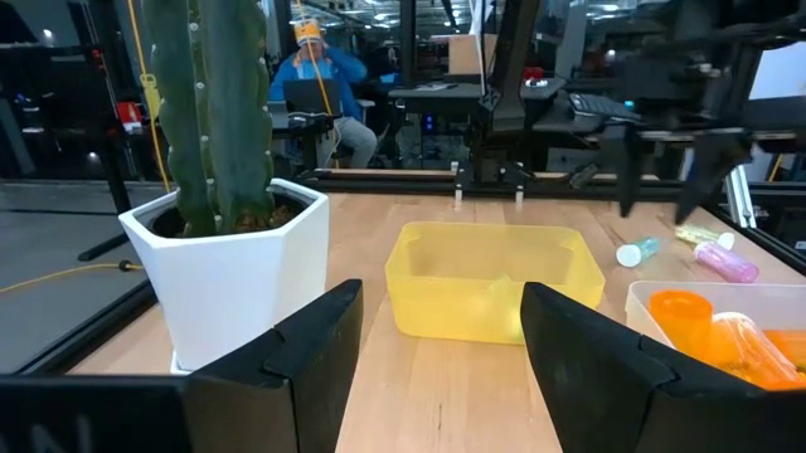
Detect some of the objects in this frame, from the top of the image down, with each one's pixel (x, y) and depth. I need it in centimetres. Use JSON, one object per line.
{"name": "green cactus", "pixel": [212, 74], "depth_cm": 23.6}
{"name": "black laptop", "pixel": [305, 95], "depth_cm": 234.3}
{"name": "teal glitter tube", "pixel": [632, 254], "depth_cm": 48.3}
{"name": "pink glitter tube", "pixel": [732, 267], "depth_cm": 45.3}
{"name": "yellow plastic container", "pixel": [455, 281], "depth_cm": 34.3}
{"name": "white hexagonal plant pot", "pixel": [215, 295], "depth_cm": 27.0}
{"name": "white plastic bin", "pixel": [770, 306], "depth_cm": 32.3}
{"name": "orange plastic cup", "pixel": [684, 317], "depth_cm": 29.4}
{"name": "orange plastic package", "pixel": [738, 346], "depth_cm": 29.1}

